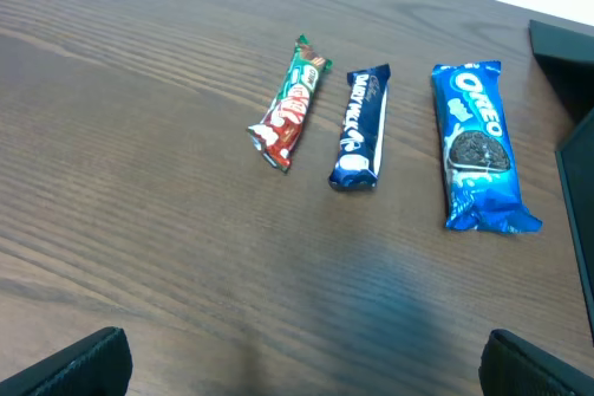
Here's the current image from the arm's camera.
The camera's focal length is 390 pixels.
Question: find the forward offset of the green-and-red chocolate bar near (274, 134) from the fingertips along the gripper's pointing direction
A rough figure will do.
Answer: About 19 cm along the axis.

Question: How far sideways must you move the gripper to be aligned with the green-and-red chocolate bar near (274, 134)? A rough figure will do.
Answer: Should be 2 cm left.

